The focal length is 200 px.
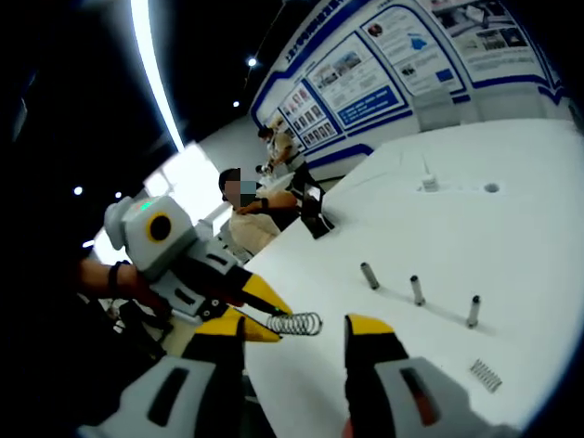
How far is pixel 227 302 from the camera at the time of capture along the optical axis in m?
0.18

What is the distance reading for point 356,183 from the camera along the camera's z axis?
758 mm

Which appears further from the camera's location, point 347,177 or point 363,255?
point 347,177

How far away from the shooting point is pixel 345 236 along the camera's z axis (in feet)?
1.62

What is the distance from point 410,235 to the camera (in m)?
0.34

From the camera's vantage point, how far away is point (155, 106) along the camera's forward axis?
2.21 metres

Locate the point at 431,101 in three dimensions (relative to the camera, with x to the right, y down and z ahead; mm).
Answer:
(1265, -1097, 1202)

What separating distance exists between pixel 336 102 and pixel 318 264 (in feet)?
8.67

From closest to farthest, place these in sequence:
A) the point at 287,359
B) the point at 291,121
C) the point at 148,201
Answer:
the point at 148,201, the point at 287,359, the point at 291,121

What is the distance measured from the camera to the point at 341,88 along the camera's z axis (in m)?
2.10

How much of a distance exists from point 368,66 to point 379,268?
2314mm

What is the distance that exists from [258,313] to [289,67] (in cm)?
326.5

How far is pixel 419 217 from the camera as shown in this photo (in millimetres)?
362

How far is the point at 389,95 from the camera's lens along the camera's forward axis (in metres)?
1.68

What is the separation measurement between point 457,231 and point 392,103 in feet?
7.17

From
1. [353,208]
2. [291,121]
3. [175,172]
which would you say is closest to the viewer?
[353,208]

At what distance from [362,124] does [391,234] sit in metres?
2.46

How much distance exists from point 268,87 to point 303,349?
394.2cm

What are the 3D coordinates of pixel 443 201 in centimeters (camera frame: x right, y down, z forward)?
(34.0, -4.2, 34.2)

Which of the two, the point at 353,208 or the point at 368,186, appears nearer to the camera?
the point at 353,208

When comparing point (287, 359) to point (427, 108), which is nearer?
point (287, 359)

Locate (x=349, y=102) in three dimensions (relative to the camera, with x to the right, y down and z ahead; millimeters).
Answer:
(757, -1564, 2191)

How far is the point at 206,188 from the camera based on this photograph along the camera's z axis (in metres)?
4.17
